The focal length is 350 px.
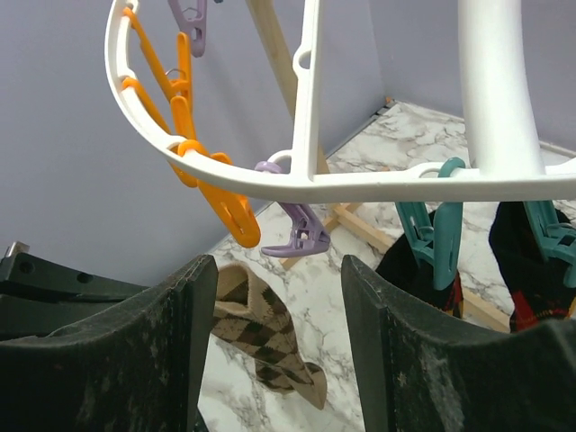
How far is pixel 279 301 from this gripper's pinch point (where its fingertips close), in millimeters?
111

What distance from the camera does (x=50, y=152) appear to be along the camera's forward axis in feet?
1.69

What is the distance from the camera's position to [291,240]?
18.9 centimetres

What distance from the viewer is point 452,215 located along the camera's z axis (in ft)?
0.48

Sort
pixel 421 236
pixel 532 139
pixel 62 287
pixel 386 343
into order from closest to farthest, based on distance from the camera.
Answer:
pixel 386 343, pixel 532 139, pixel 421 236, pixel 62 287

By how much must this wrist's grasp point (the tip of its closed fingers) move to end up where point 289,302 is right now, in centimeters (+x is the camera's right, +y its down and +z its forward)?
(0.3, 12.0, 43.5)

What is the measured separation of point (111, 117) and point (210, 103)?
164 millimetres

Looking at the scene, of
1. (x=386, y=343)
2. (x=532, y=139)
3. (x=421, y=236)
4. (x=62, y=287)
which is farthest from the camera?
(x=62, y=287)

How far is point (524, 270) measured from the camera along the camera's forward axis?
0.17m

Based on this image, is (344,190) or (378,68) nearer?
(344,190)

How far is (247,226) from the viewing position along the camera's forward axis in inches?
8.08

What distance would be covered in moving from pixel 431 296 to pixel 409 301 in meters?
0.10

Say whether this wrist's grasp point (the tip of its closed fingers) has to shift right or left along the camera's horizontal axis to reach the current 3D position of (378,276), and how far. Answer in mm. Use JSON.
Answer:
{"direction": "right", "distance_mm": 34}

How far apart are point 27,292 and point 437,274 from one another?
9.13 inches

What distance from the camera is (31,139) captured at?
19.44 inches

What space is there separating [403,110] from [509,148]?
732 millimetres

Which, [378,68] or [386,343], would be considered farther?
[378,68]

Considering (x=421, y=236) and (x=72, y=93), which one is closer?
(x=421, y=236)

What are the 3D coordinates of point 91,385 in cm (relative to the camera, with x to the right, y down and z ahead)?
(-3.3, 2.8, 5.8)

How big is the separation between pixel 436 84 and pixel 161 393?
0.79 metres

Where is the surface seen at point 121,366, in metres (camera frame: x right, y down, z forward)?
(-0.033, 0.028, 0.067)

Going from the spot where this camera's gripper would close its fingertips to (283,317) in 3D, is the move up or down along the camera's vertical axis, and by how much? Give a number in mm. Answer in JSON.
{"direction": "down", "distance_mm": 52}

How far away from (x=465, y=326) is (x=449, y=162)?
76 mm

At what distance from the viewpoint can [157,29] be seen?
0.52 metres

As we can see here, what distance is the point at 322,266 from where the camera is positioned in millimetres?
606

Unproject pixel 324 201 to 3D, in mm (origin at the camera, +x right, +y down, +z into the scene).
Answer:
(14, -7, 149)

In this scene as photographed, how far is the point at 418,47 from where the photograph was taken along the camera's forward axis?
0.70 metres
